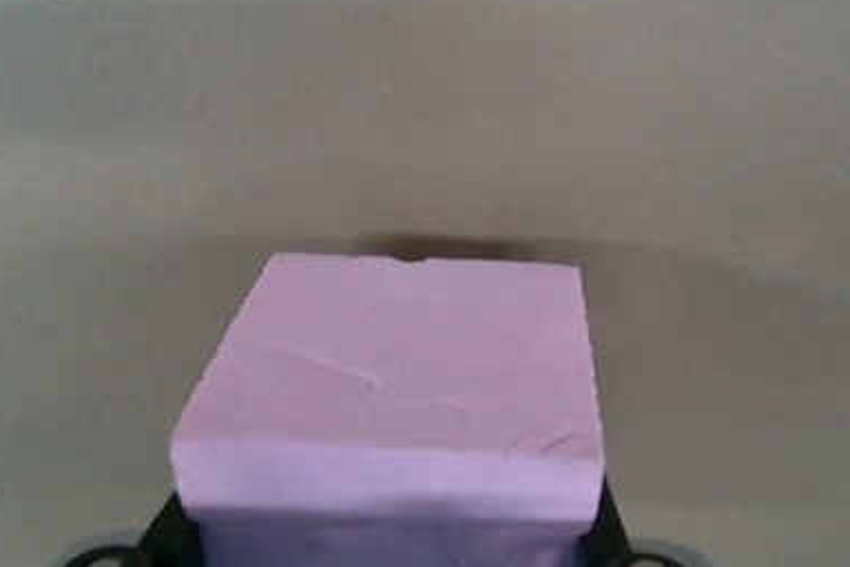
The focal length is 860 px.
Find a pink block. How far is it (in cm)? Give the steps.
Position in the image: (390, 446)
Edge pixels: (178, 483), (598, 483)
Span in pixels = 598 - 178 = 420 px
True span: about 6.2 cm
Depth = focal length * true span / span in pixels = 860 * 6.2 / 420 = 12.7 cm
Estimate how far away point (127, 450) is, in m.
0.228
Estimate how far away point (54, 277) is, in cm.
20.7
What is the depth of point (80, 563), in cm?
11.4
